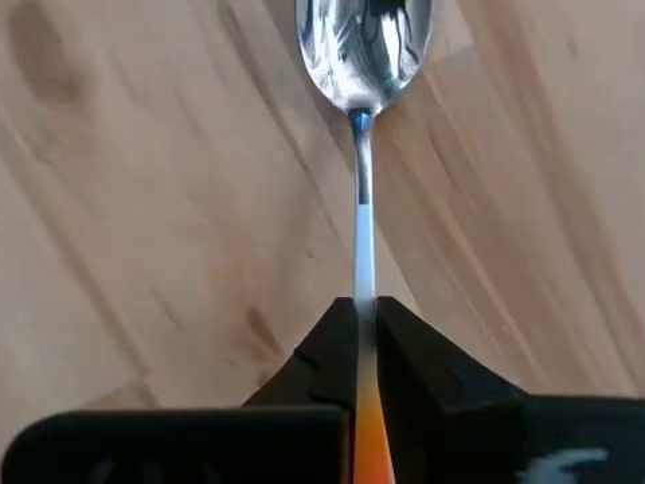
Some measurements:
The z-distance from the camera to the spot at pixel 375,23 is 11 cm.
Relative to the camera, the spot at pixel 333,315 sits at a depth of 9 cm.
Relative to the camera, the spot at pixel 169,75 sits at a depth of 13 cm.
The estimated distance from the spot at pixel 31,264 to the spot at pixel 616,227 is 18 cm.
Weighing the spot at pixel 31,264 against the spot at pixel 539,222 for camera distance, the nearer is the spot at pixel 539,222.
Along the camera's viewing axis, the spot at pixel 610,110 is 11 cm out.
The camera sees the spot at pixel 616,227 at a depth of 12 cm.
